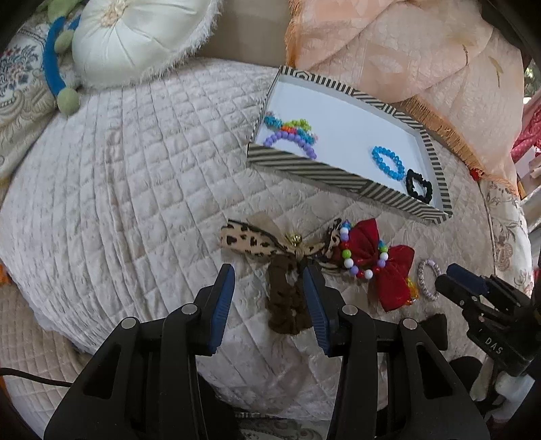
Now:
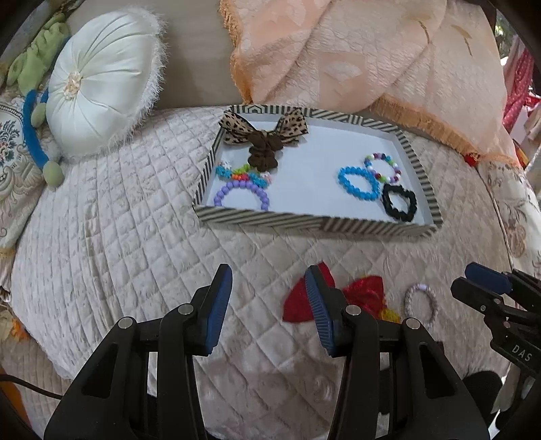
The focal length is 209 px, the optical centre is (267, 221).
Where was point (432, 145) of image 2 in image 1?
[445, 151]
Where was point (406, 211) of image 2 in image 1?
[423, 196]
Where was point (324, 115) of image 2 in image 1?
[364, 98]
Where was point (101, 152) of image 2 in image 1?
[130, 84]
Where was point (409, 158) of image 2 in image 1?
[429, 155]
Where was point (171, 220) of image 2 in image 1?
[213, 156]
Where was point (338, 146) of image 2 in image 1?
[372, 127]
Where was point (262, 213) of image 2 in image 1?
[314, 164]
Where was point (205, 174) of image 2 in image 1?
[260, 118]
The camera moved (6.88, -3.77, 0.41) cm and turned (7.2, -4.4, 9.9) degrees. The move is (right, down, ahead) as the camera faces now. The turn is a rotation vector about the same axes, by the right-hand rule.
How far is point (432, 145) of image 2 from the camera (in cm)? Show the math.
Match in image 1: (445, 151)
Lens distortion: too large to triangulate
Estimated depth ≈ 37.0 cm
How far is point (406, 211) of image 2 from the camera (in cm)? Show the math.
Match in image 1: (423, 196)
Lens distortion: too large to triangulate
Estimated depth ≈ 26.2 cm
